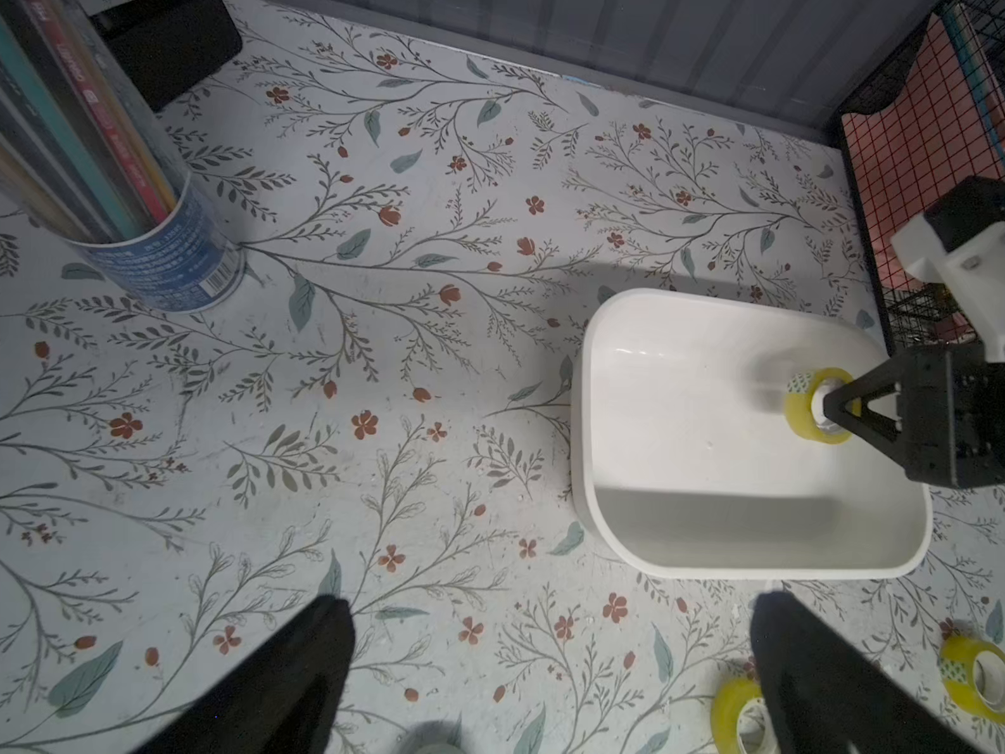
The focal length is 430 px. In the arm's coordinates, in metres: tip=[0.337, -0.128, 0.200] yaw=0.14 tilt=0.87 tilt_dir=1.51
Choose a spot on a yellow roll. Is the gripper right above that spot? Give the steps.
Yellow roll: at (980, 681)
Spot straight below the gripper: (478, 575)
Offset right in the picture ~ 0.382 m
Offset up in the picture ~ -0.076 m
Picture right, in the arm's axes = (cos(yaw), sin(yaw)) = (cos(0.14), sin(0.14)) = (0.990, 0.140)
Picture up, in the arm's axes = (-sin(yaw), cos(yaw)) = (-0.140, 0.990)
Move = offset right * picture right + offset up * picture up = 0.382 * (0.990, 0.140) + (-0.076) * (-0.140, 0.990) = (0.389, -0.022) m
New position = tip + move = (0.337, -0.128) + (0.389, -0.022) = (0.726, -0.150) m
Length of the move = sqrt(0.389**2 + (-0.022)**2) = 0.390 m
Lined up (within 0.02 m)? 0.390 >= 0.02, so no
